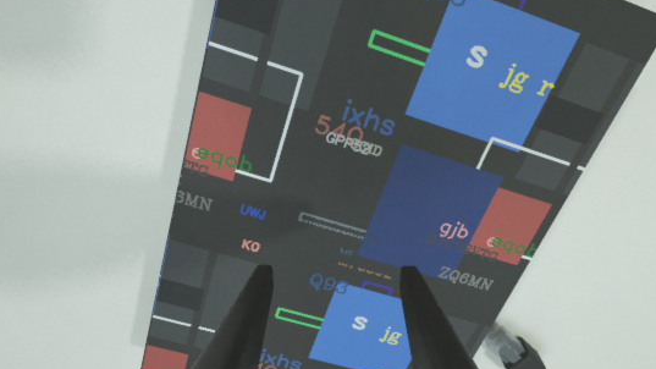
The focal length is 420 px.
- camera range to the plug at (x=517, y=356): 20.0 cm.
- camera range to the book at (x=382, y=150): 15.1 cm.
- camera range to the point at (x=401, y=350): 18.9 cm.
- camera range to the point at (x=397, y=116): 14.6 cm.
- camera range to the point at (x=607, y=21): 13.1 cm.
